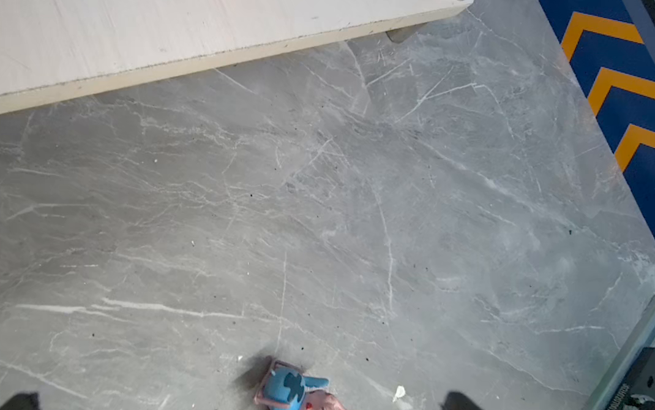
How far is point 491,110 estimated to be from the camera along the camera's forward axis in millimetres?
471

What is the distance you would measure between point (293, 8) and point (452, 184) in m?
0.226

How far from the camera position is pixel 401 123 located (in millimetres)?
382

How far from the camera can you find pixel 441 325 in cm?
35.6

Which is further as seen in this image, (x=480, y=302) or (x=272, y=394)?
(x=480, y=302)

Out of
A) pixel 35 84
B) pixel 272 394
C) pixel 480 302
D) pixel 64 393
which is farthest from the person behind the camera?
pixel 480 302

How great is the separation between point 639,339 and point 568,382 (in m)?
0.145

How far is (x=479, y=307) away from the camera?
1.277 feet

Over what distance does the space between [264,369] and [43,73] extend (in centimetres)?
19.6

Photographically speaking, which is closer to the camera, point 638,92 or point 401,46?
point 401,46

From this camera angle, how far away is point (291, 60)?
32.0 cm

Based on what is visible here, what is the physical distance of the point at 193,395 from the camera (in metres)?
0.225

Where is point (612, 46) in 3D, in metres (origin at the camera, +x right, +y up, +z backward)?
(0.374, 0.204, -0.646)

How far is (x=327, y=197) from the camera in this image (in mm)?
313

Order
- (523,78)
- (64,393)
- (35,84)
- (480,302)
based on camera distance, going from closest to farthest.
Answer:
1. (35,84)
2. (64,393)
3. (480,302)
4. (523,78)

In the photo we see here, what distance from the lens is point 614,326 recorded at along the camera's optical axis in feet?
1.679

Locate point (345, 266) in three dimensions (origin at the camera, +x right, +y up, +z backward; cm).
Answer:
(0.9, -4.1, -31.0)

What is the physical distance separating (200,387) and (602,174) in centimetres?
54.6

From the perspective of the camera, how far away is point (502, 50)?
51.6cm

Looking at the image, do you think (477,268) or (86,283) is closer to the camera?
(86,283)

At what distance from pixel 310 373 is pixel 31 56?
0.231 meters

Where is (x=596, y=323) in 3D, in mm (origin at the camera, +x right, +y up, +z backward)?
(262, -110, -493)

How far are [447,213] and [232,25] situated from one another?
252mm
